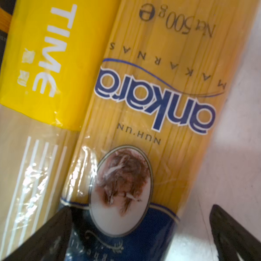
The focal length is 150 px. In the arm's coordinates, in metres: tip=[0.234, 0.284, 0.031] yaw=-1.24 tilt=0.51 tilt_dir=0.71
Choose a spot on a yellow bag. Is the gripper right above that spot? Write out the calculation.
Yellow bag: at (39, 67)
Going straight down, the gripper lands at: (137, 213)
Gap right in the picture ≈ -0.058 m
Gap up in the picture ≈ 0.087 m
Picture right, in the arm's axes = (cos(yaw), sin(yaw)) = (cos(-1.24), sin(-1.24)) = (0.325, -0.946)
Picture up, in the arm's axes = (-sin(yaw), cos(yaw)) = (0.946, 0.325)
Move = gap right × picture right + gap up × picture up = -0.058 × (0.325, -0.946) + 0.087 × (0.946, 0.325) = (0.063, 0.083) m
Target = tip + move = (0.234, 0.284) + (0.063, 0.083) = (0.297, 0.367) m
Length of the move = √(0.063² + 0.083²) = 0.104 m
Lined up (within 0.02 m)? 0.104 ≥ 0.02, so no
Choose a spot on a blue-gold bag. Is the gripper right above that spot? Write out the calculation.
Blue-gold bag: at (155, 90)
Going straight down, the gripper lands at: (137, 213)
Gap right in the picture ≈ 0.012 m
Gap up in the picture ≈ 0.072 m
Picture right, in the arm's axes = (cos(yaw), sin(yaw)) = (cos(-1.24), sin(-1.24)) = (0.325, -0.946)
Picture up, in the arm's axes = (-sin(yaw), cos(yaw)) = (0.946, 0.325)
Move = gap right × picture right + gap up × picture up = 0.012 × (0.325, -0.946) + 0.072 × (0.946, 0.325) = (0.072, 0.012) m
Target = tip + move = (0.234, 0.284) + (0.072, 0.012) = (0.306, 0.296) m
Length of the move = √(0.072² + 0.012²) = 0.073 m
Lined up (within 0.02 m)? 0.073 ≥ 0.02, so no
